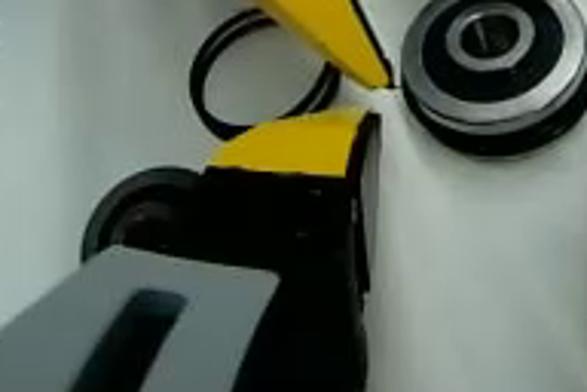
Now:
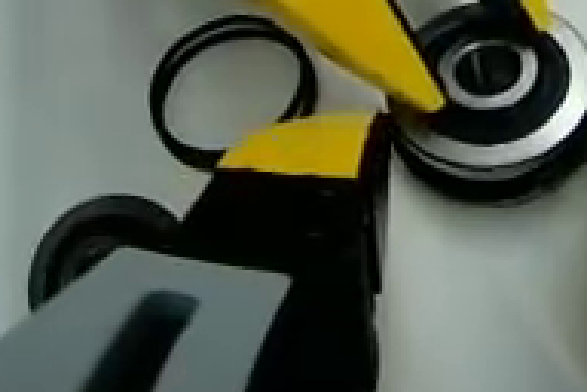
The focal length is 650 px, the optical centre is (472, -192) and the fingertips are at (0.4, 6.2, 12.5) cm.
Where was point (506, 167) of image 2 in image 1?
[507, 120]
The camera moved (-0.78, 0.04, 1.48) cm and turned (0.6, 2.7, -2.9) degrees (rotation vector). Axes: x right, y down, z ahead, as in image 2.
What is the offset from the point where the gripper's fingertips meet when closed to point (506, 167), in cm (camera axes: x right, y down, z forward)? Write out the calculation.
Match in image 1: (507, 120)
Lens distortion: large, but it mostly cancels out here
Corrected for the turn = (507, 120) rotated by (-0.6, -2.7, 2.9) degrees = (460, 129)
Disparity in x = 460 - 506 = -46 px
Pixels from centre = 460 - 472 = -12 px
Depth = (focal length * move right - pixels from centre * move ahead) / disparity = (650 * (-0.78) - (-12) * 1.48) / (-46) = (-507 - (-17.76)) / (-46) = -489.24 / (-46) = 10.6 cm
Right of the camera: about 0.6 cm
Down from the camera: about 6.6 cm
From the fingertips = (right, down, depth) - fingertips = (0.6, 6.6, 10.6) - (0.4, 6.2, 12.5) = (0.2, 0.4, -1.9) cm
Is that point where the fingertips would close? yes
